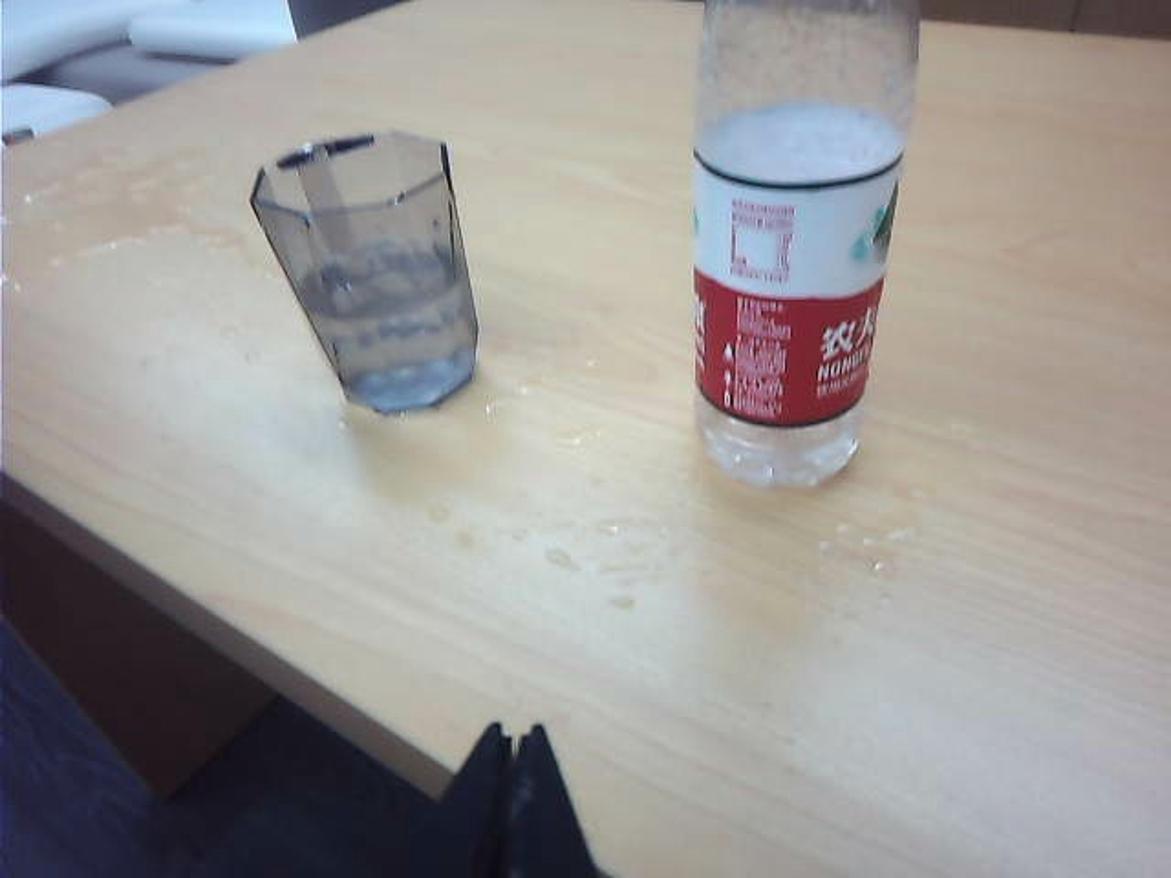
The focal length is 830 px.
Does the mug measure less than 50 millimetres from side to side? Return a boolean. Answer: False
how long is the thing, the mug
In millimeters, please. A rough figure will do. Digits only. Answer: 121
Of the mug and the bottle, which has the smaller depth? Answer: bottle
